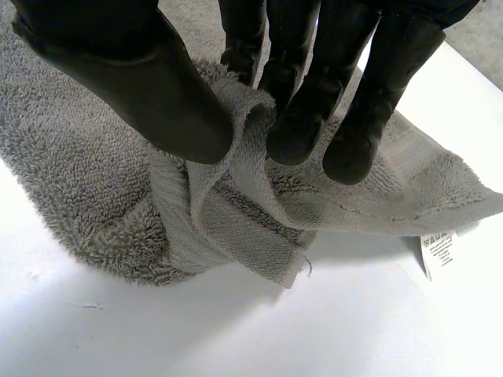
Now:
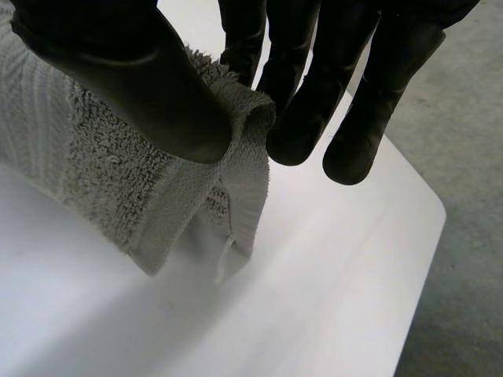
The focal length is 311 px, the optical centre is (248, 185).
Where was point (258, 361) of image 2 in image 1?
out of view
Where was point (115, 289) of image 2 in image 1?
[210, 356]
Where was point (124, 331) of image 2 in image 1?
out of view
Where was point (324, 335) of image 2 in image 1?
out of view
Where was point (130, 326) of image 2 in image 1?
out of view
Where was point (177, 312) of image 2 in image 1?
out of view
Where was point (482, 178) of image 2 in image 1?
out of view
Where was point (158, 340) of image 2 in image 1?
out of view
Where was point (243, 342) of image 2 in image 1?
out of view
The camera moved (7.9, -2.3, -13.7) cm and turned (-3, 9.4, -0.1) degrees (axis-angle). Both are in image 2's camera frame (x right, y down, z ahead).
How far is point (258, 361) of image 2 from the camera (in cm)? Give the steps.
Same point in image 1: out of view, so can't triangulate
Depth ≈ 30.5 cm
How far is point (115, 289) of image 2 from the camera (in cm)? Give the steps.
Same point in image 1: (210, 356)
Lens distortion: small
Without the rotation = (210, 356) rotated by (3, -9.4, 0.1) degrees = (158, 341)
Parallax in y = 341 − 289 = 52 px
Pixels from centre = 341 − 185 = 156 px
Depth = (focal length × move down − pixels from centre × move ahead) ÷ parallax = (311 × (-2.3) − 156 × (-13.7)) ÷ 52 = (-715.3 − (-2137.2)) ÷ 52 = 1421.9 ÷ 52 = 27.3 cm
